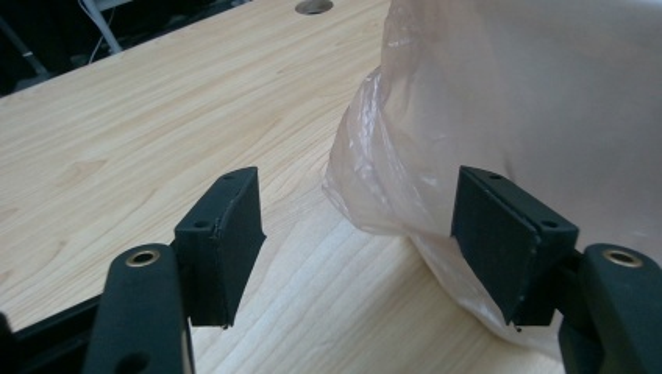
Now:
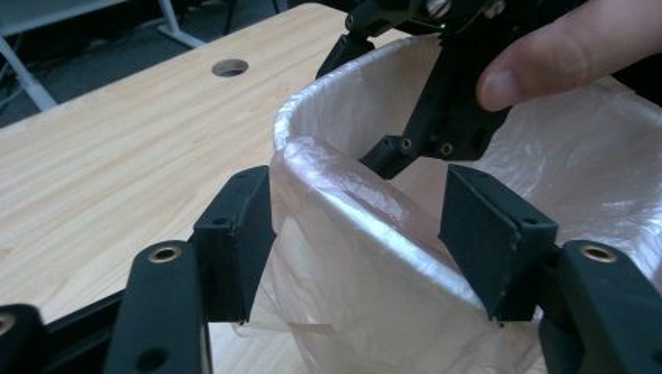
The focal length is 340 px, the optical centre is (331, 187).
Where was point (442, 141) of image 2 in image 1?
moved
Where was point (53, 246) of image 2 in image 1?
[143, 160]
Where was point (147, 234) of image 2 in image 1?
[232, 153]
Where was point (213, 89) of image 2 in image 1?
[297, 25]
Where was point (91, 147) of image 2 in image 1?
[178, 75]
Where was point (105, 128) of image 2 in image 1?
[191, 59]
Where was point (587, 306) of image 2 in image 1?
on the gripper
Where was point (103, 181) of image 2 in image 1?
[190, 105]
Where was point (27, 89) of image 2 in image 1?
hidden
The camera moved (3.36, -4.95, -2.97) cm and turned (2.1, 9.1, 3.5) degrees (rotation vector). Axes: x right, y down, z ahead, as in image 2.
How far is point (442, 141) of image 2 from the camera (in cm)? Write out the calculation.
In image 1: it moved, so can't triangulate
Estimated depth ~ 14.4 cm
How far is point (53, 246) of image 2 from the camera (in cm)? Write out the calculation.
In image 1: (143, 160)
Lens distortion: small
Corrected for the turn = (143, 160) rotated by (-2.1, -9.1, -3.5) degrees = (64, 185)
Parallax in y = 185 - 246 = -61 px
Pixels from centre = 185 - 187 = -2 px
Depth = (focal length * move down - pixels from centre * move ahead) / parallax = (340 * (-4.95) - (-2) * (-2.97)) / (-61) = (-1683 - 5.94) / (-61) = -1688.94 / (-61) = 27.7 cm
